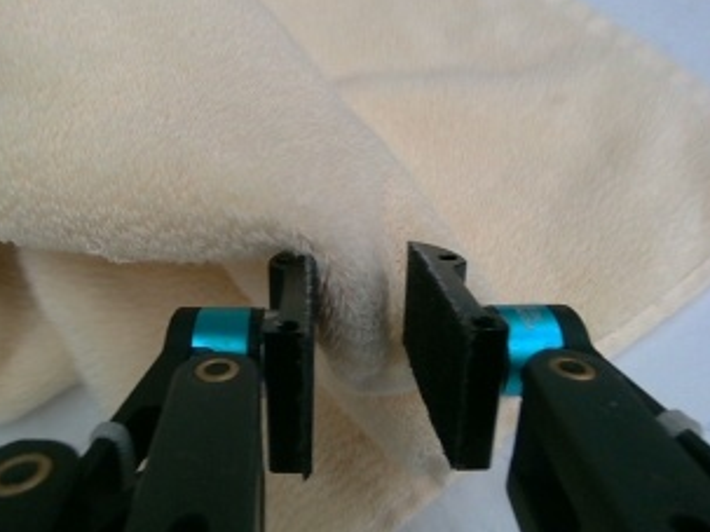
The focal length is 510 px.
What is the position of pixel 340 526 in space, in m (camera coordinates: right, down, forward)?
(-0.004, 0.066, 0.129)

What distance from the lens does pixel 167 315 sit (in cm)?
14.3

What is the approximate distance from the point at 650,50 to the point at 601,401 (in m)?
0.219

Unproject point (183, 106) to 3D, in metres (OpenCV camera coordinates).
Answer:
(-0.040, -0.037, 0.116)

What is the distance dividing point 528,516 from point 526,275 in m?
0.108

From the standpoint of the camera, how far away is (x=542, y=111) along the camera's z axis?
20.6cm

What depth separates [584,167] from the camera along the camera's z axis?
0.193 metres

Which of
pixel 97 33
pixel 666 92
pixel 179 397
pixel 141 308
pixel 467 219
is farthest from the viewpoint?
pixel 666 92

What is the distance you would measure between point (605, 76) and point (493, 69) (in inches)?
1.80

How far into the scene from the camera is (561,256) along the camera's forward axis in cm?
17.3

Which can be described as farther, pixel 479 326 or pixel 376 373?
pixel 376 373

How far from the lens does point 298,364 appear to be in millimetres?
76

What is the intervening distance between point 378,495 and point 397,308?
4.7 centimetres

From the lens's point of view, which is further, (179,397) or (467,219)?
(467,219)

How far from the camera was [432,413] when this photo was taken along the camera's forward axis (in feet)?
0.298

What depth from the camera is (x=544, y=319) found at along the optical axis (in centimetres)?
8.3

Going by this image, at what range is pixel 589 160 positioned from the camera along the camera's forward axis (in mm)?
195

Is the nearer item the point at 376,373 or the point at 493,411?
the point at 493,411

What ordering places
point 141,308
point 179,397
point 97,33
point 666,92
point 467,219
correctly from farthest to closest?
point 666,92, point 467,219, point 141,308, point 97,33, point 179,397

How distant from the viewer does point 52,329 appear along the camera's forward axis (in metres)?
0.139

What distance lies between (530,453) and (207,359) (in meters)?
0.045

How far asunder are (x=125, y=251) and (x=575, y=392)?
0.093 metres

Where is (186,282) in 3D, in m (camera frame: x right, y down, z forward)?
(-0.052, 0.005, 0.153)
